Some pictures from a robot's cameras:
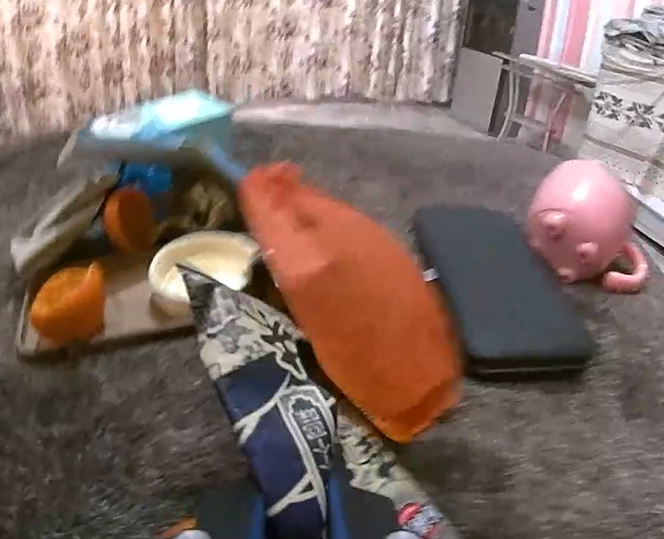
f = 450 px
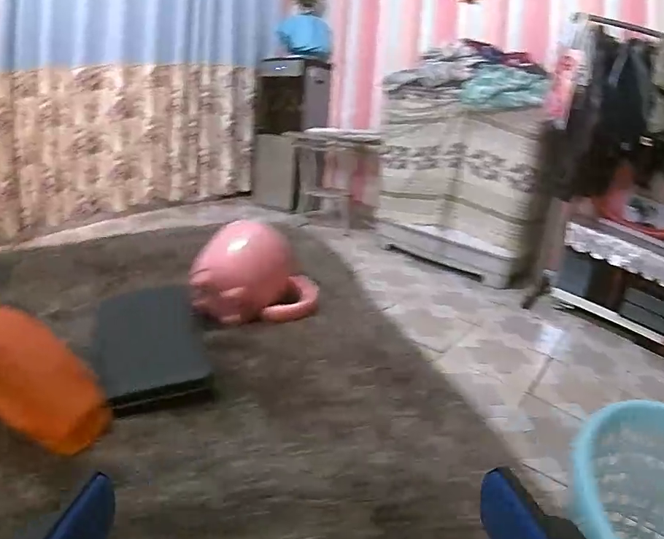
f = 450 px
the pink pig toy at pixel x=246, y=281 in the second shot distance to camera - 0.357 m
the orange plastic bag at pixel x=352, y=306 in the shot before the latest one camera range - 0.179 m
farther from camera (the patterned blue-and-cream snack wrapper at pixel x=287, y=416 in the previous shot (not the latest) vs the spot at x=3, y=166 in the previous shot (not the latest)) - The spot at x=3, y=166 in the previous shot (not the latest)
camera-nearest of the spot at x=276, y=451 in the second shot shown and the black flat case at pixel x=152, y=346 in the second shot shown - The spot at x=276, y=451 in the second shot shown
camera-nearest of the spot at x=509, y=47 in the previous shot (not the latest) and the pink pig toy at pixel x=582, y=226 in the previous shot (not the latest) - The pink pig toy at pixel x=582, y=226 in the previous shot (not the latest)
